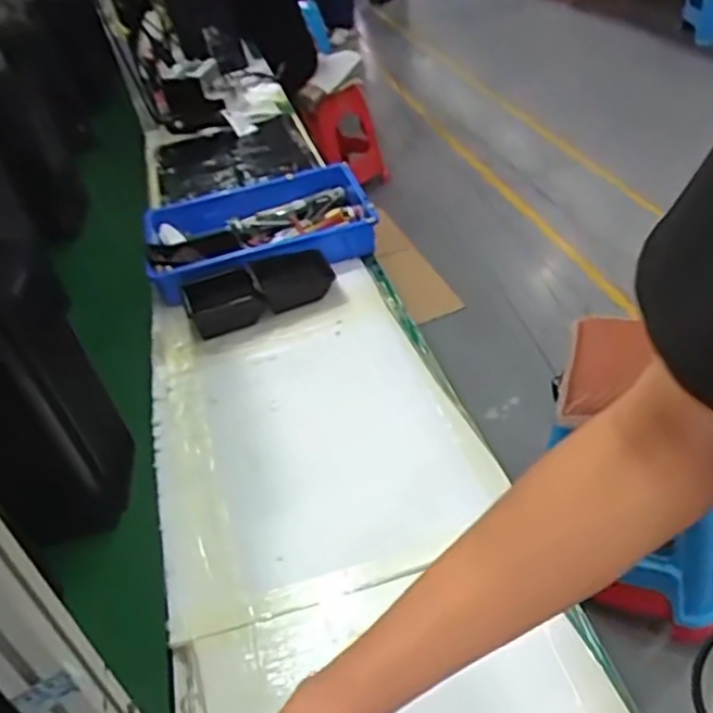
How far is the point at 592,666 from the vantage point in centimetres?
71.0

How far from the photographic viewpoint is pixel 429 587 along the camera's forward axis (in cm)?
41.3

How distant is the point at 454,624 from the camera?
395mm

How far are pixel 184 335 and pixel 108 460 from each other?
359 mm

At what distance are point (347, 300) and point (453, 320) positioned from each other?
1358 millimetres

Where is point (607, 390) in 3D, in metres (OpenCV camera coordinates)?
(0.435, 0.059, 1.294)

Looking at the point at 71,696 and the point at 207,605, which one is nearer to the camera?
the point at 71,696

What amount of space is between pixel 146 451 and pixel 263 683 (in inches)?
16.24

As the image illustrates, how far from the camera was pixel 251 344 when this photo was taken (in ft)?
4.20

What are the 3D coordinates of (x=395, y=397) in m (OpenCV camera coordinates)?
(0.056, 0.059, 1.080)

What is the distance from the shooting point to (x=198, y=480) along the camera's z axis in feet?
3.36

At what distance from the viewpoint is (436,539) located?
923mm

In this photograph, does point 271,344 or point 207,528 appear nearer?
point 207,528

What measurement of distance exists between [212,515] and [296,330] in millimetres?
411

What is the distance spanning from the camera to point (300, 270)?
1.35 metres

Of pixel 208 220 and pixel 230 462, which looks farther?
pixel 208 220

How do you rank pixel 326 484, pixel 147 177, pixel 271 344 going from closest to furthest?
pixel 326 484 < pixel 271 344 < pixel 147 177

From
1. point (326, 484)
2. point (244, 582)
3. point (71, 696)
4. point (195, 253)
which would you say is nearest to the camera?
point (71, 696)

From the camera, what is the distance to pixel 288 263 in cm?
135.8

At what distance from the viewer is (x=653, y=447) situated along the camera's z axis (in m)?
0.35

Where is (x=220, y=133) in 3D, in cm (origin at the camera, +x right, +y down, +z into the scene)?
(-38.4, -62.8, 209.5)

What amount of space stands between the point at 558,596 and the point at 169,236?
1.26m
